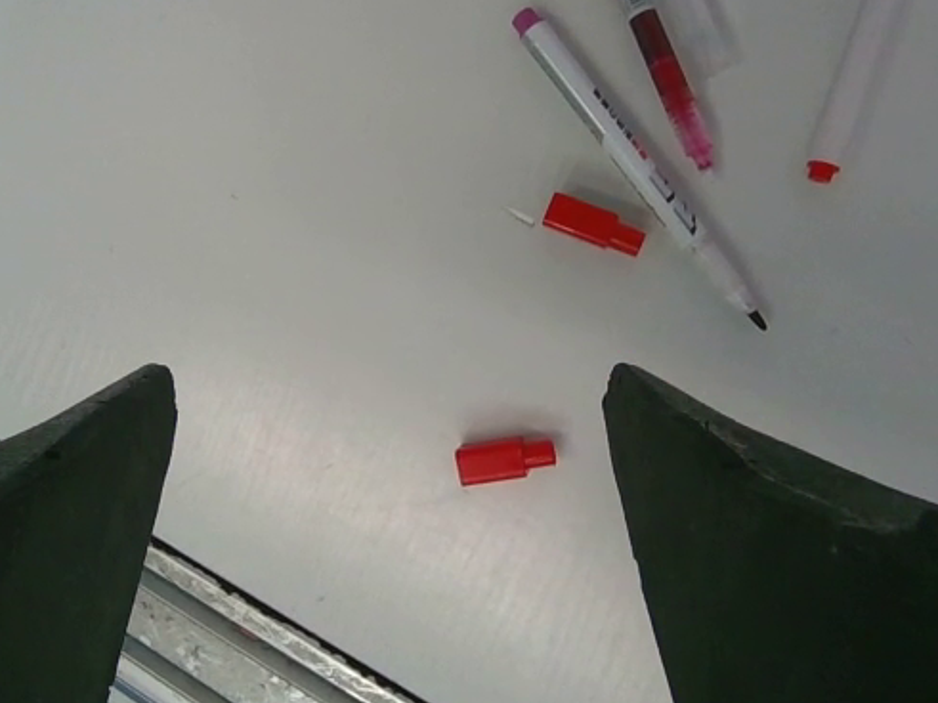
Prompt: Cutting a strip off one side of this photo to lose the red-ended pen located at (860, 50) but keep the magenta pen located at (640, 12), which side should I cut, right or left?
Response: Right

Prompt: Of two statements, 'the red-ended pen located at (860, 50) is left of the centre' and 'the red-ended pen located at (860, 50) is right of the centre', which is false, the first or the second?
Response: The first

Prompt: If a plan requires the magenta pen located at (640, 12) to be left of the gripper in the camera view, is that requirement met?
Response: No

